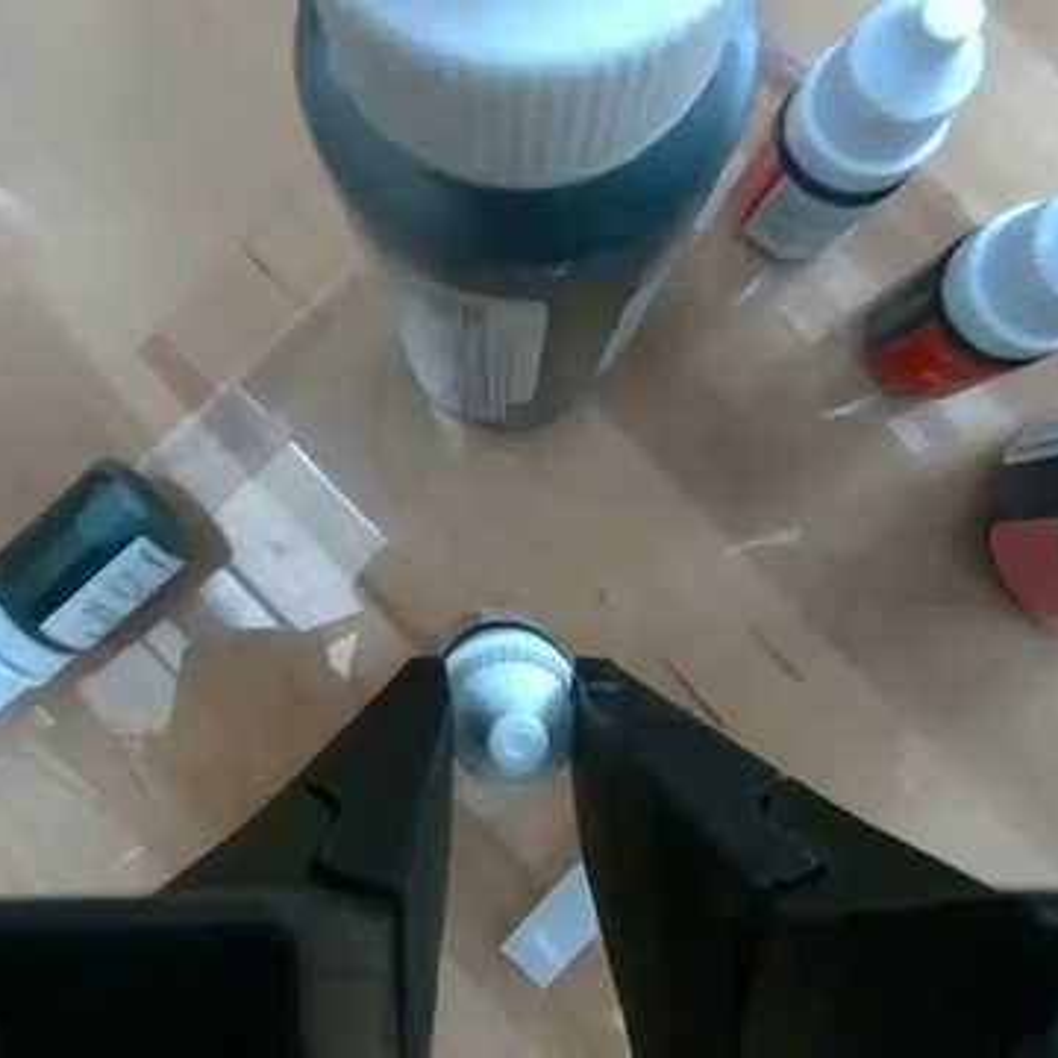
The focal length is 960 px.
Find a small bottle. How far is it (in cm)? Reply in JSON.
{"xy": [101, 548], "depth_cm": 13.4}
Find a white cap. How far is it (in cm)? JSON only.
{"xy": [518, 89], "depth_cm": 5.4}
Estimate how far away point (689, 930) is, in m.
0.070
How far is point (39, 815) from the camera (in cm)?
15.5
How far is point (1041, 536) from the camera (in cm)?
12.8
